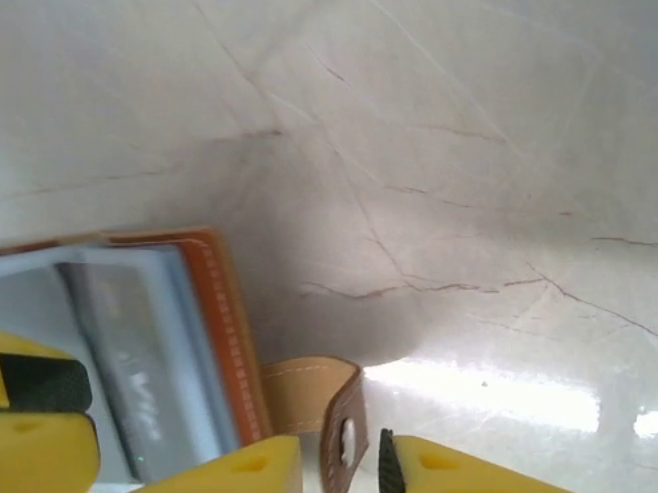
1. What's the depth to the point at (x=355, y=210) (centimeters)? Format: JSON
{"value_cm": 14.7}
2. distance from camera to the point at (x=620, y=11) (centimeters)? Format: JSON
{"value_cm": 11.4}
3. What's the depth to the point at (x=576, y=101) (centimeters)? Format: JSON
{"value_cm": 12.1}
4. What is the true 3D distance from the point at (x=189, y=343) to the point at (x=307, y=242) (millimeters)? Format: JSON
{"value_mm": 44}
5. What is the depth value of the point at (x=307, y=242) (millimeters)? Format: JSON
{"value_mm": 154}
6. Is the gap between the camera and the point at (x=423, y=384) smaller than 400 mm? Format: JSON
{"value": true}
